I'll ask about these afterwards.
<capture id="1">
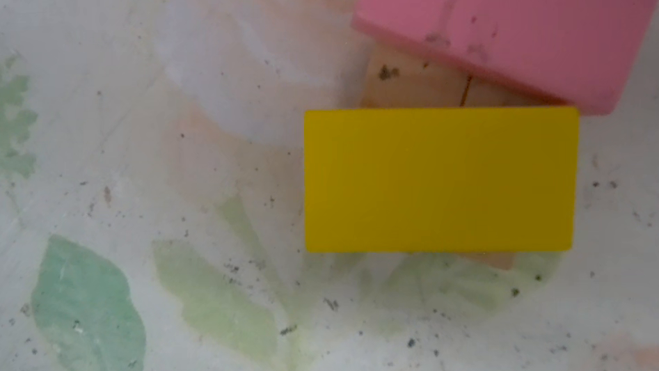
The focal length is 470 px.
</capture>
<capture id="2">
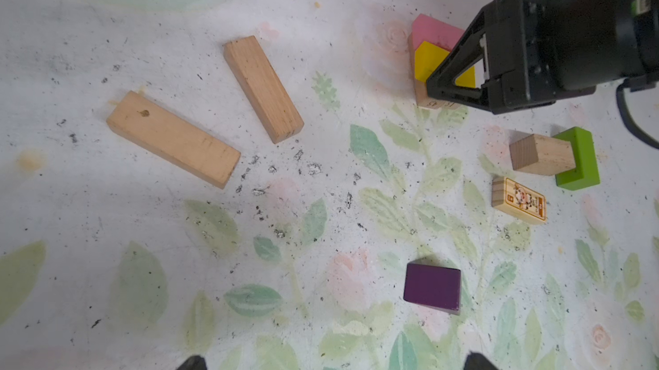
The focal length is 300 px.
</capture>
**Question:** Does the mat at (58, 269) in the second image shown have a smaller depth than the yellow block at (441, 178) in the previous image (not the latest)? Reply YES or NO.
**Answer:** NO

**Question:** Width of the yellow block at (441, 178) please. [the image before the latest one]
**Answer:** 3.0 cm

